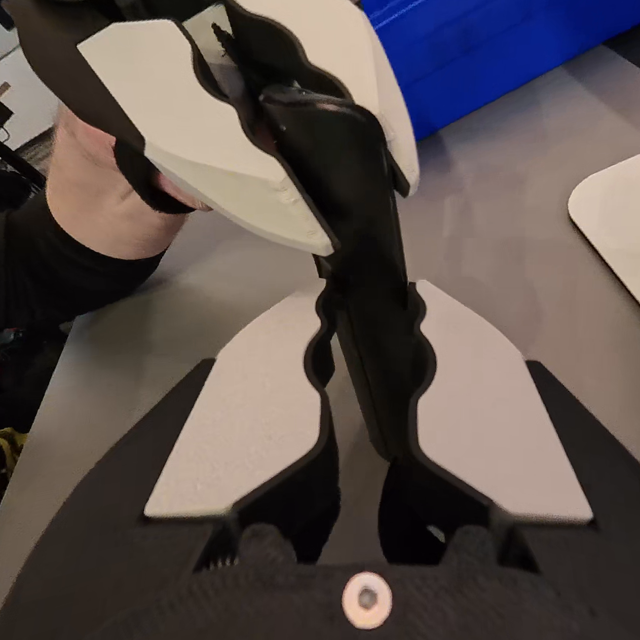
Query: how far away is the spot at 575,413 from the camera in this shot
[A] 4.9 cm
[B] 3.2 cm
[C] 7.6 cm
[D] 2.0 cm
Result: C
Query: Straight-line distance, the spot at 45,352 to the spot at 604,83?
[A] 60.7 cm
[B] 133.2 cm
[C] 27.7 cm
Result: B
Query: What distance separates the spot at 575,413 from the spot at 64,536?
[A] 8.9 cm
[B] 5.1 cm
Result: A
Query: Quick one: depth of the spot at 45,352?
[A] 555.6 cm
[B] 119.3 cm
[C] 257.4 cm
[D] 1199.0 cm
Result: B
